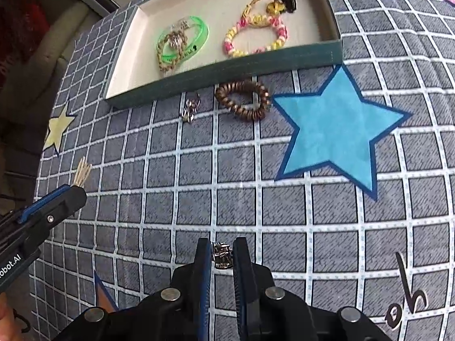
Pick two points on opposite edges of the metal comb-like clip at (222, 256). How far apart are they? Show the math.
Physical size ~ 1.5 cm
Endpoints: (221, 242), (223, 269)
Size in pixels = sqrt((223 - 221)**2 + (269 - 242)**2) = 27 px
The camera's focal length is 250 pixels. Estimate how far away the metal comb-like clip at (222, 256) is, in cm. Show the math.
Depth = focal length * physical size / size in pixels = 250 * 1.5 / 27 = 13.9 cm
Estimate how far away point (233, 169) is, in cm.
23.2
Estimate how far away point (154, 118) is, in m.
0.291
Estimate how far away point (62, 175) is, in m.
0.364
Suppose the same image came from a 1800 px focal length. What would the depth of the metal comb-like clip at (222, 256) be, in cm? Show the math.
Depth = focal length * physical size / size in pixels = 1800 * 1.5 / 27 = 100.0 cm
